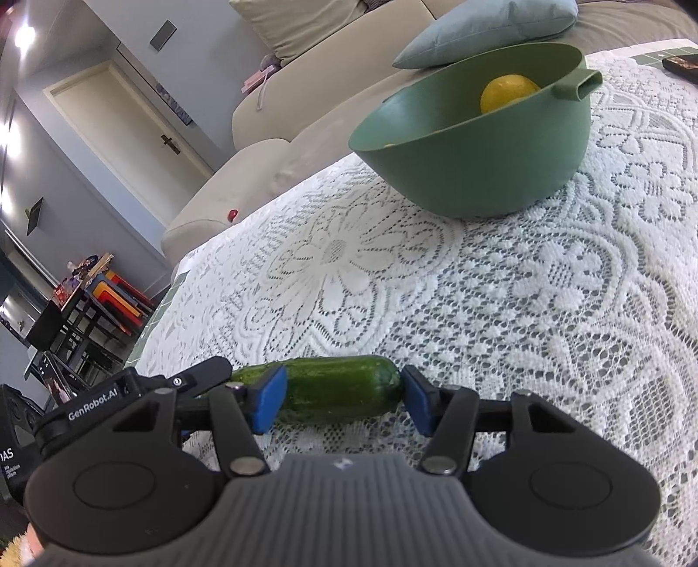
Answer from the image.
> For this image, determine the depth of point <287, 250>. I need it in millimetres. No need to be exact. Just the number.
390
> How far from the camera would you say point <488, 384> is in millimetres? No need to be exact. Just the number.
138
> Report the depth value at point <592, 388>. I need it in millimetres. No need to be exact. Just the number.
103
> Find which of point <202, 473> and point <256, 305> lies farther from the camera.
point <256, 305>
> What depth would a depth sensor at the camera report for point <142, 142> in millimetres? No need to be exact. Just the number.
2239
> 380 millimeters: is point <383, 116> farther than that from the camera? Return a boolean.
false
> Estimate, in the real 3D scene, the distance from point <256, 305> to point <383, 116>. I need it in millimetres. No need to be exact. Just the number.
230
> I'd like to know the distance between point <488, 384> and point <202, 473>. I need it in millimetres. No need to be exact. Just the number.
128
